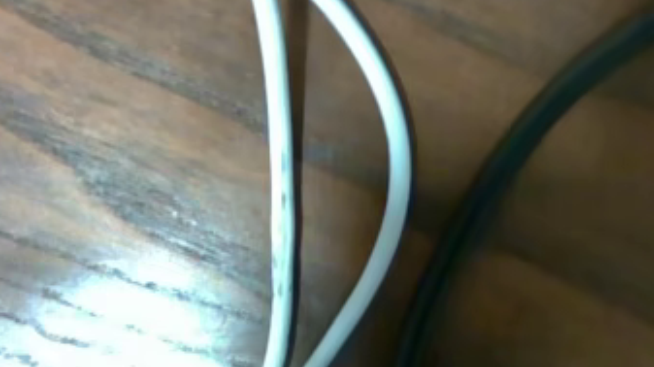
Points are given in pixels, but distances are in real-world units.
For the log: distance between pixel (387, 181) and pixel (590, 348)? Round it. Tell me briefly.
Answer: ~4 centimetres
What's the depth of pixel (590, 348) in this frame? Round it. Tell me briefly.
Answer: Around 9 centimetres.
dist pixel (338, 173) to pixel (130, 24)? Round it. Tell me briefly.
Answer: Straight line: 4 centimetres.
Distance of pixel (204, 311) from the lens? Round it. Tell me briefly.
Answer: I'd say 9 centimetres.
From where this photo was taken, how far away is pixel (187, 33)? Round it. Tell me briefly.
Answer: I'd estimate 9 centimetres.
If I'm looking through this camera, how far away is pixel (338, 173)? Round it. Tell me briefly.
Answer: Depth: 9 centimetres.
